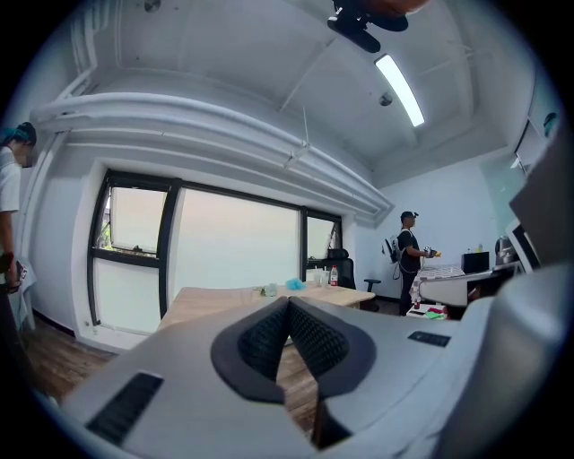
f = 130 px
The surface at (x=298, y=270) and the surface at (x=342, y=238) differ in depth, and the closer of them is the surface at (x=298, y=270).
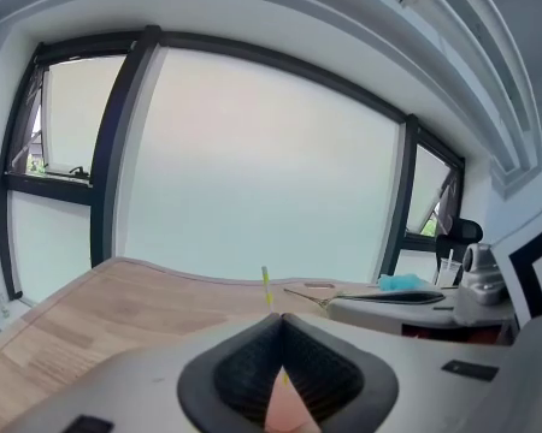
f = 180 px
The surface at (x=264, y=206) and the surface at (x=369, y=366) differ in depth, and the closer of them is the surface at (x=369, y=366).
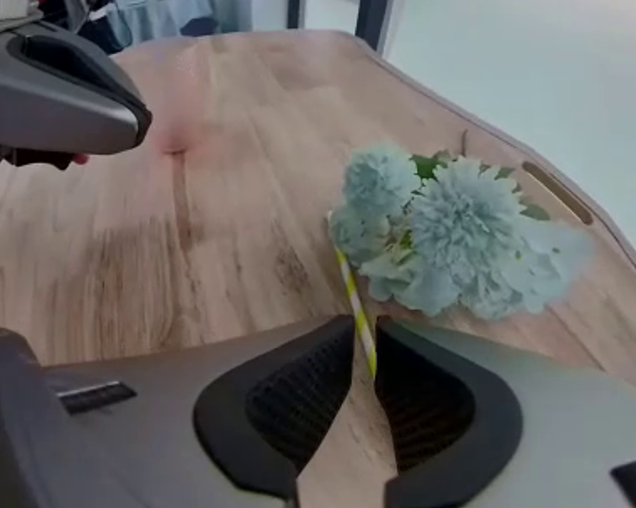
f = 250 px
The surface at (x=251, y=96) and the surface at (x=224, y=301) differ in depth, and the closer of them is the surface at (x=224, y=301).
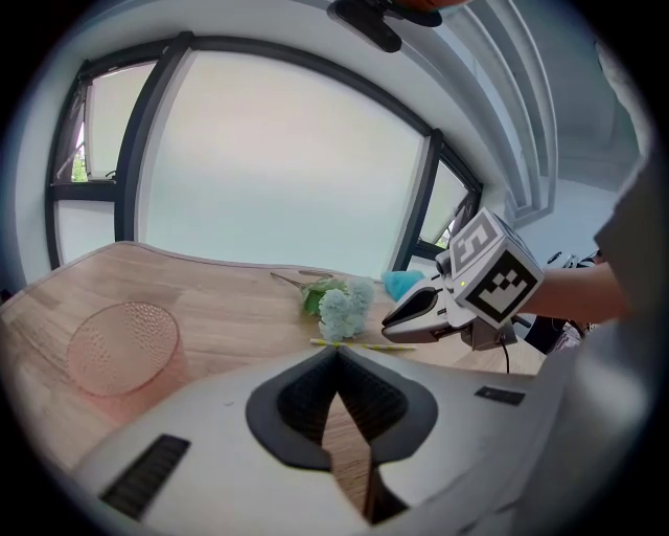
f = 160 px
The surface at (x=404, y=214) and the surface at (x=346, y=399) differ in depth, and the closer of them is the surface at (x=346, y=399).
